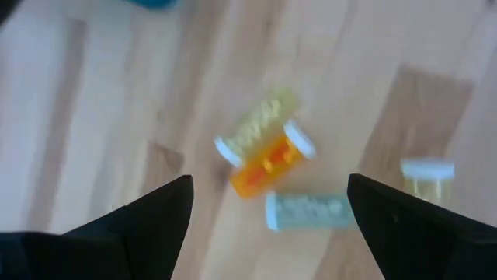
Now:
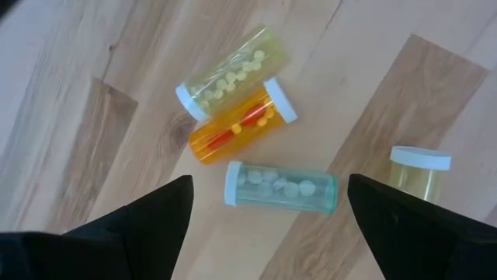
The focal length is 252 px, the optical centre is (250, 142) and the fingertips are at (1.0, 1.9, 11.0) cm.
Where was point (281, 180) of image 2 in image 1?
[312, 203]
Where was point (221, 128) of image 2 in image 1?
[255, 167]
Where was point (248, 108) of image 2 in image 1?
[274, 148]
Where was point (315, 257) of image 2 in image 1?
[355, 266]
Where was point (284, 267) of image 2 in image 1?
[329, 276]
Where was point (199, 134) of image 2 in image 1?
[237, 174]
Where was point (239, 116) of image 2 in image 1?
[268, 155]
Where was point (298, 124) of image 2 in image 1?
[317, 154]
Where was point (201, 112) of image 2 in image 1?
[236, 157]
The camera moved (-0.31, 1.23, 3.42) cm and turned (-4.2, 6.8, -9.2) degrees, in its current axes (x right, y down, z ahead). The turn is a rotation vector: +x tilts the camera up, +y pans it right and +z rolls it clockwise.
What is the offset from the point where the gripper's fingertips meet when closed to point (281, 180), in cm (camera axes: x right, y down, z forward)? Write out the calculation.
Match in image 1: (312, 203)
Lens distortion: small
Corrected for the turn = (312, 203) rotated by (4.2, -6.8, 9.2) degrees = (272, 189)
Shift in x = 272 - 281 = -9 px, too small to triangulate
Estimated depth ~ 15.3 cm
Right of the camera = (x - centre x) * depth / focal length = (281 - 250) * 15.3 / 252 = 1.9 cm
Down from the camera = (y - centre y) * depth / focal length = (180 - 142) * 15.3 / 252 = 2.3 cm
From the fingertips = (right, down, depth) - fingertips = (1.9, 2.3, 15.3) - (1.0, 1.9, 11.0) = (0.9, 0.4, 4.3) cm
Is that point where the fingertips would close? no
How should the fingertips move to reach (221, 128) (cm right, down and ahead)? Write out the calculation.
Match in image 1: (255, 167)
Lens distortion: small
Corrected for the turn = (255, 167) rotated by (4.2, -6.8, 9.2) degrees = (223, 147)
Shift in y = 147 - 128 = 19 px
Pixels from centre = 147 - 142 = 5 px
Depth = (focal length * move down - pixels from centre * move ahead) / shift = (252 * 1.23 - 5 * 3.42) / 19 = (309.96 - 17.1) / 19 = 292.86 / 19 = 15.4 cm
Right of the camera = (x - centre x) * depth / focal length = (221 - 250) * 15.4 / 252 = -1.8 cm
Down from the camera = (y - centre y) * depth / focal length = (128 - 142) * 15.4 / 252 = -0.9 cm
From the fingertips = (right, down, depth) - fingertips = (-1.8, -0.9, 15.4) - (1.0, 1.9, 11.0) = (-2.8, -2.8, 4.4) cm
Is that point where the fingertips would close? no
